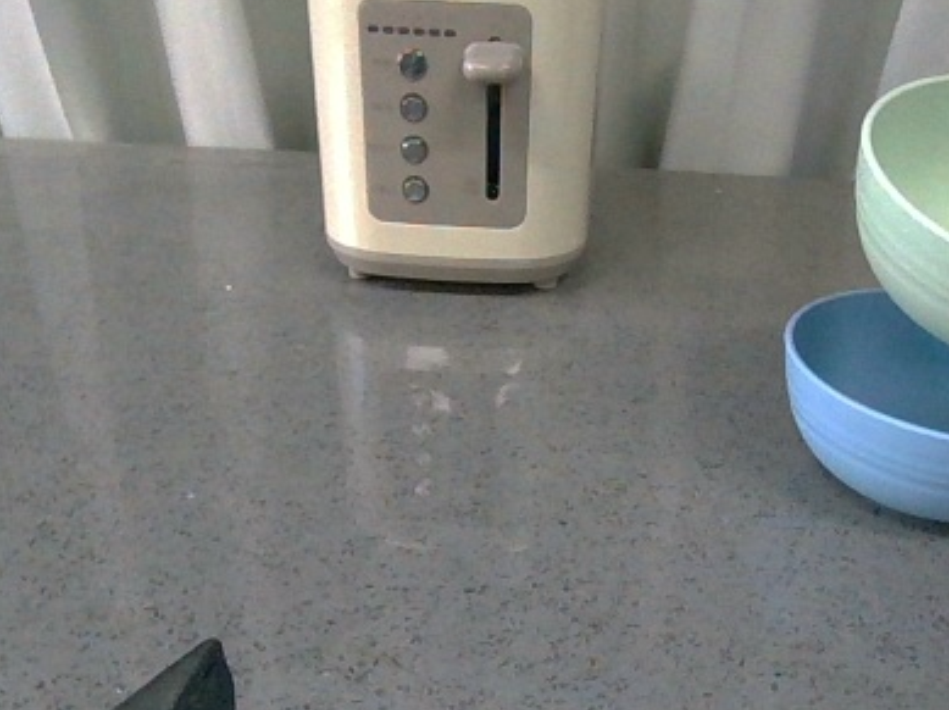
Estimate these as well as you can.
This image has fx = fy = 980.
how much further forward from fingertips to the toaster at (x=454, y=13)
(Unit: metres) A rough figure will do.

0.44

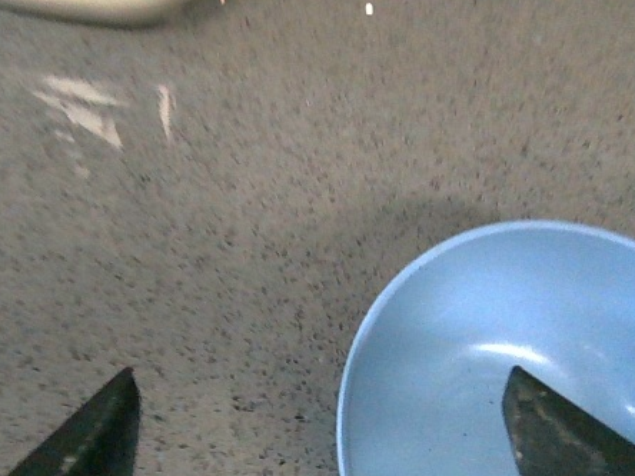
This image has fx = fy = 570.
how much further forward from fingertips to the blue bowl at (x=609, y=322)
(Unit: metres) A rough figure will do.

0.08

